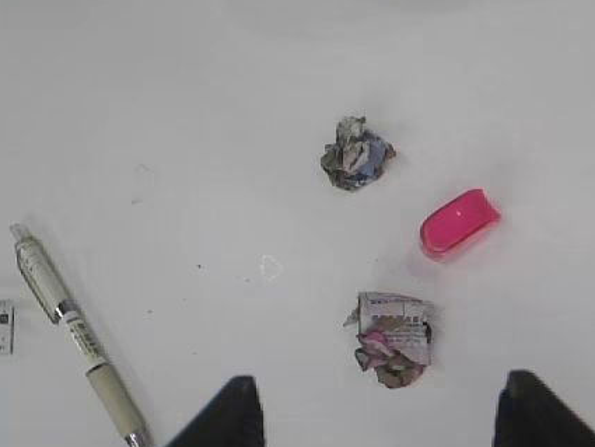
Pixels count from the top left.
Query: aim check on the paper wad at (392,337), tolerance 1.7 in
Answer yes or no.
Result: no
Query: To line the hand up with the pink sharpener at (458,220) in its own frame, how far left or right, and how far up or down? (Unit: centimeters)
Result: You'd move 4.2 cm to the right and 4.3 cm down.
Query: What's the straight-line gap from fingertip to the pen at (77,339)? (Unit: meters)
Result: Roughly 0.289 m.
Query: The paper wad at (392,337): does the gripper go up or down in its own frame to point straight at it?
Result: In the gripper's own frame, pointing straight at the paper wad at (392,337) requires the gripper to move down.
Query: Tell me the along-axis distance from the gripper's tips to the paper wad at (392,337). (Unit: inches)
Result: 6.7 in or so.
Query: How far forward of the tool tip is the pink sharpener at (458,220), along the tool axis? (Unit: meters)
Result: About 0.188 m along the axis.
